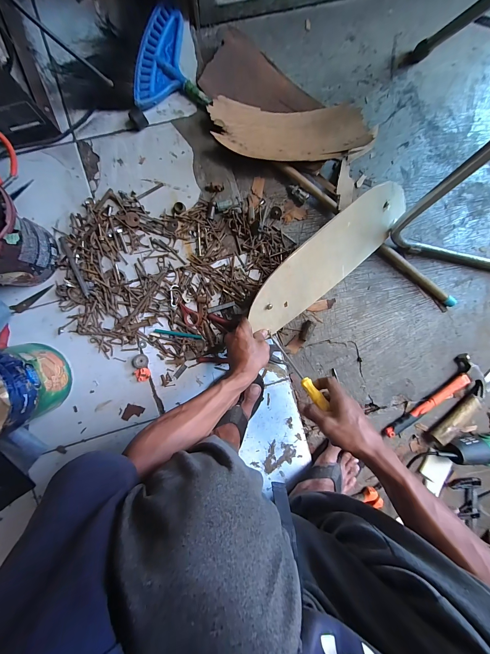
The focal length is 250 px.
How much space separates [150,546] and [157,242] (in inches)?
19.96

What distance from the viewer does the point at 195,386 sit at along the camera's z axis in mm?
554

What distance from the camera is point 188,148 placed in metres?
0.536

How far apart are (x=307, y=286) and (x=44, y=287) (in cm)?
53.5

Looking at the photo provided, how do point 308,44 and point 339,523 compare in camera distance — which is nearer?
point 339,523

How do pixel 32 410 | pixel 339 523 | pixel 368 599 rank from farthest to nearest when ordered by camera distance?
pixel 32 410 → pixel 339 523 → pixel 368 599

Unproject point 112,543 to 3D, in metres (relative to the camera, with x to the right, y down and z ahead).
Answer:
(-0.085, 0.138, 0.162)

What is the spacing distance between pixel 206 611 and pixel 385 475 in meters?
0.305

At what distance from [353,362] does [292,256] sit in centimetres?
31.7

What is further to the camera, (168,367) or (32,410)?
(168,367)

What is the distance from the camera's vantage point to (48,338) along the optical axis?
51.9 centimetres

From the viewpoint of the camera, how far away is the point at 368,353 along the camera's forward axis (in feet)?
1.964

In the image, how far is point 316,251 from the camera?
44.8 cm

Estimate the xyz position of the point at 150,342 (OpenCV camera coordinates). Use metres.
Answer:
(-0.202, 0.033, 0.542)

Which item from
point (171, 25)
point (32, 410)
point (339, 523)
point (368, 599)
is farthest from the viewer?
point (171, 25)

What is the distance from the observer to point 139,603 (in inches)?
4.99

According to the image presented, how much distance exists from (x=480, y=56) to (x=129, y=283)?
93.5cm

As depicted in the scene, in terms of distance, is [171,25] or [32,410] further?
[171,25]

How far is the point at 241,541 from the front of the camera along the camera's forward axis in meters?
0.149

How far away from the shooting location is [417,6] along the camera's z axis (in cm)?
56.1

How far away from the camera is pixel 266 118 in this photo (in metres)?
0.542

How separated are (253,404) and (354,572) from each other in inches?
11.69

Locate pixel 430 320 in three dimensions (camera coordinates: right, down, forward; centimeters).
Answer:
(44.0, -1.6, 60.2)
